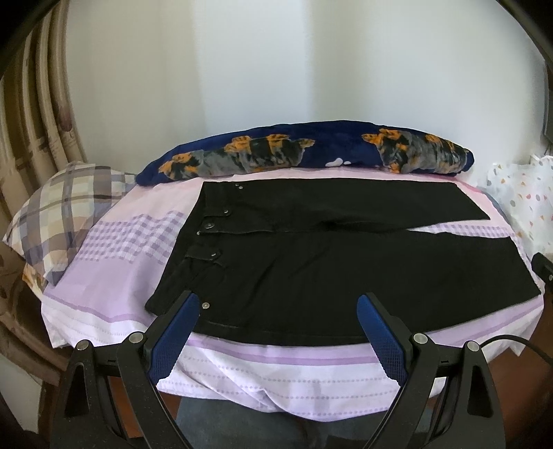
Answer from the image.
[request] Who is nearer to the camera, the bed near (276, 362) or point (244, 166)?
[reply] bed near (276, 362)
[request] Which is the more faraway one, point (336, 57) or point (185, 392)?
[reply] point (336, 57)
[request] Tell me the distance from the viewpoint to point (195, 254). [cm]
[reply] 32.8
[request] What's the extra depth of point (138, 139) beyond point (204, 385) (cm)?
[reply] 46.5
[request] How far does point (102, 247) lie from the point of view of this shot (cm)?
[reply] 36.7
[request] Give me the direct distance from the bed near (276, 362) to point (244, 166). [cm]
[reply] 48.0
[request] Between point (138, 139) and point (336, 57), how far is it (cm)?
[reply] 76.7
